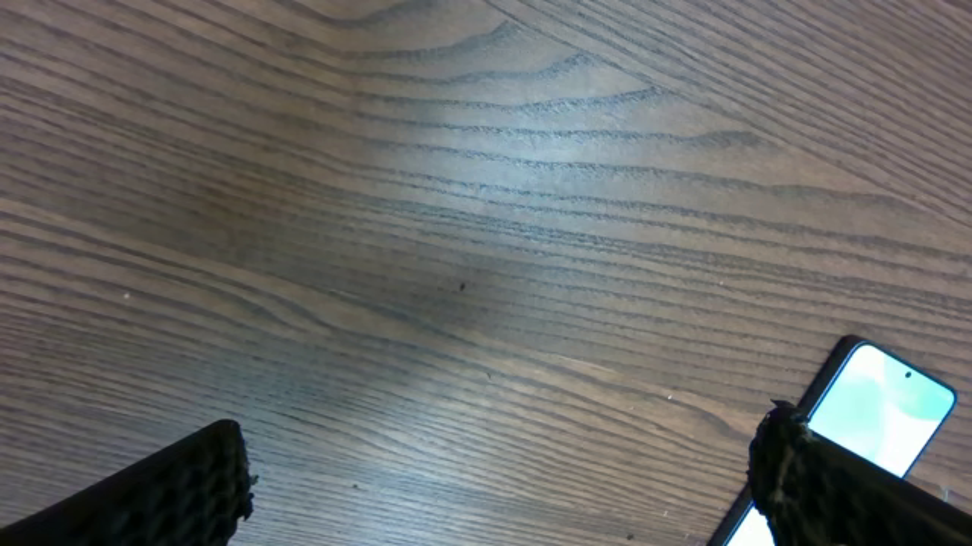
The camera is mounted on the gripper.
distance, fingertips to the phone near (875, 402)	9.7 inches
